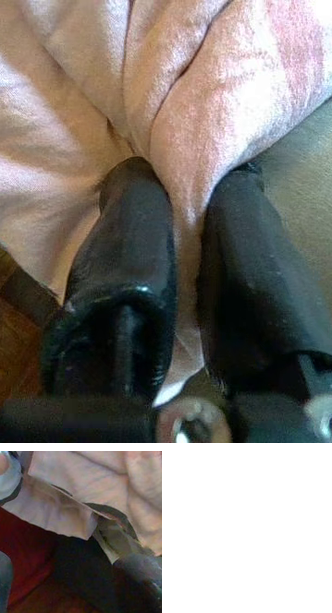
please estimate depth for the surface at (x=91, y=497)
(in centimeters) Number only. 30.4
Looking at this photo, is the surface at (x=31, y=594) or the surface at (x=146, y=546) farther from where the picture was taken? surface at (x=31, y=594)
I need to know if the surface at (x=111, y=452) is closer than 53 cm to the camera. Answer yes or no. yes
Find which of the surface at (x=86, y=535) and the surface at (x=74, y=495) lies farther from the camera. surface at (x=86, y=535)
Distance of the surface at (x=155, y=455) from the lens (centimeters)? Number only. 27.3
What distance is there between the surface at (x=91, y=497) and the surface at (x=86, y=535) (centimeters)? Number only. 6.7
